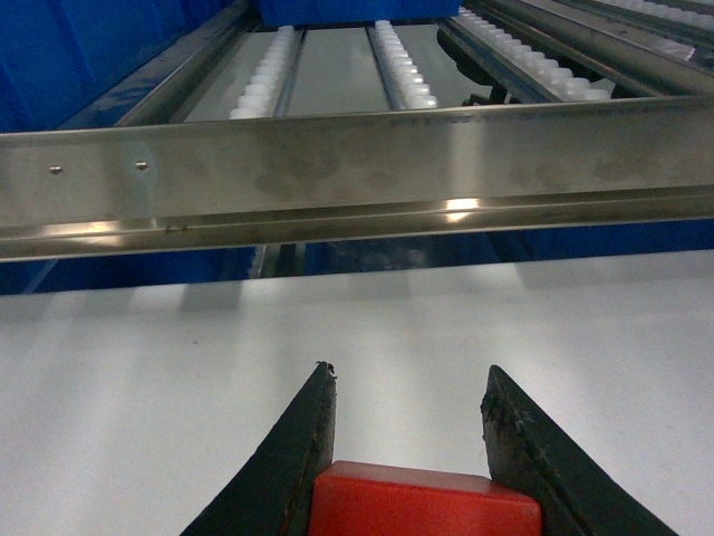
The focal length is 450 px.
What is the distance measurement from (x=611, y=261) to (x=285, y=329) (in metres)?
0.327

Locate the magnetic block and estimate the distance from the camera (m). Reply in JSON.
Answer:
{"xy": [424, 504], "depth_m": 0.067}

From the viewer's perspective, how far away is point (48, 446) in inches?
13.00

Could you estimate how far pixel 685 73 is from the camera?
1.113 feet

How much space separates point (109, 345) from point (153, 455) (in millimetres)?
120

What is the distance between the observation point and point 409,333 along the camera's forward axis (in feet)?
1.283

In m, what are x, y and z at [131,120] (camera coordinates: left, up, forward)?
(0.173, 0.116, 0.326)

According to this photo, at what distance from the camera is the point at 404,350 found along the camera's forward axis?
1.243 feet

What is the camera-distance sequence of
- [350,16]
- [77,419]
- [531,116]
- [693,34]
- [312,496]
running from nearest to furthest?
[312,496]
[531,116]
[77,419]
[693,34]
[350,16]

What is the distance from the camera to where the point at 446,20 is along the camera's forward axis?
0.714 meters

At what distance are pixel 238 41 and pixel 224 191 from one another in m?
0.431

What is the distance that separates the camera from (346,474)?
7.2cm

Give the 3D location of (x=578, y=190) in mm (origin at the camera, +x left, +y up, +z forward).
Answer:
(-154, 64, 326)

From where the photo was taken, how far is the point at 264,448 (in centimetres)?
7.2

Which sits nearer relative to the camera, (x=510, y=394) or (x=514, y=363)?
(x=510, y=394)

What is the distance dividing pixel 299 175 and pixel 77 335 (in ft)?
0.869

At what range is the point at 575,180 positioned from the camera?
32.0 cm

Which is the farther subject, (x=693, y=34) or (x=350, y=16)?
(x=350, y=16)
